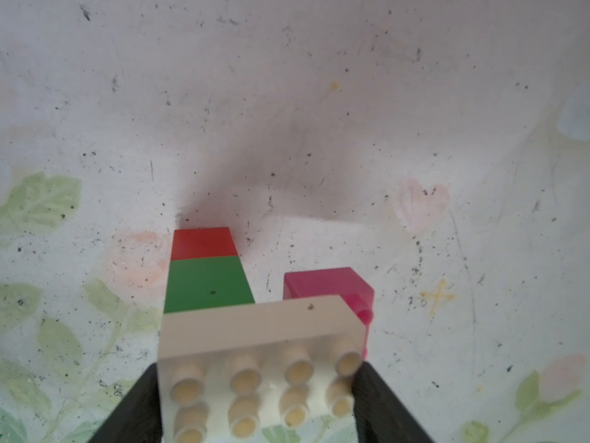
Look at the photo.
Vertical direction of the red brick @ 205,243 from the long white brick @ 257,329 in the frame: up
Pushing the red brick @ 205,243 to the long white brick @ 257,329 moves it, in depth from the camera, closer
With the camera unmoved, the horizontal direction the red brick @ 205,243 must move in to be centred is right.
